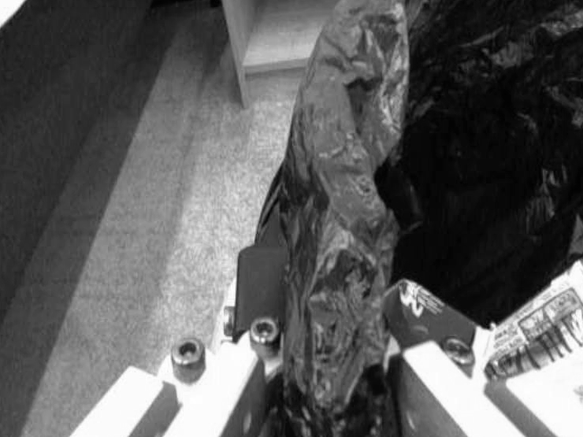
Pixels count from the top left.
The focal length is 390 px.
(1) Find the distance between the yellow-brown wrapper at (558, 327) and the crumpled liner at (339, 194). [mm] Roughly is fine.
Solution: 200
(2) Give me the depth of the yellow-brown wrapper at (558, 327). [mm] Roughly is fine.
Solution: 227
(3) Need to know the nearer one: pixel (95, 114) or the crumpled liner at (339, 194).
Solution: crumpled liner at (339, 194)
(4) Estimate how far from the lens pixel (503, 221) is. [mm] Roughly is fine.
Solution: 236
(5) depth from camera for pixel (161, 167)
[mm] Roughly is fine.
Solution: 706
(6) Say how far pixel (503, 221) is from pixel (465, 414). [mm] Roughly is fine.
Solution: 189
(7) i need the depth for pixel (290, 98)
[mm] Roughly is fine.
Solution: 747
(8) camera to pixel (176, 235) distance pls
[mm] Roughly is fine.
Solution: 612
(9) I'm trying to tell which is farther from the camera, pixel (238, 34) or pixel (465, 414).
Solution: pixel (238, 34)
